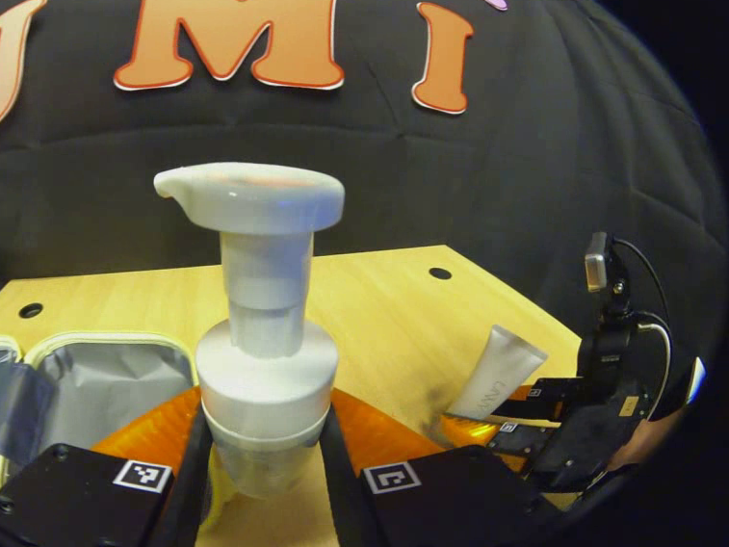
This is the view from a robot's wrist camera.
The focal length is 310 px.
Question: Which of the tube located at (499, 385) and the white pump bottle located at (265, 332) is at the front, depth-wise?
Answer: white pump bottle

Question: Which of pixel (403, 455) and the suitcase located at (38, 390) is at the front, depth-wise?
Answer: pixel (403, 455)

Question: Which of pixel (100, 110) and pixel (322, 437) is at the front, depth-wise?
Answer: pixel (322, 437)

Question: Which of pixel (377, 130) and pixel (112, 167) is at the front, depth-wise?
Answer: pixel (112, 167)

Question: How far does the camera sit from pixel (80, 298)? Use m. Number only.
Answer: 0.400

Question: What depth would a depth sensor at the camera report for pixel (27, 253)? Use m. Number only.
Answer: 0.341

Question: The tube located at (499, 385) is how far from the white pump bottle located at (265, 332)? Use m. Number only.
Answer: 0.259

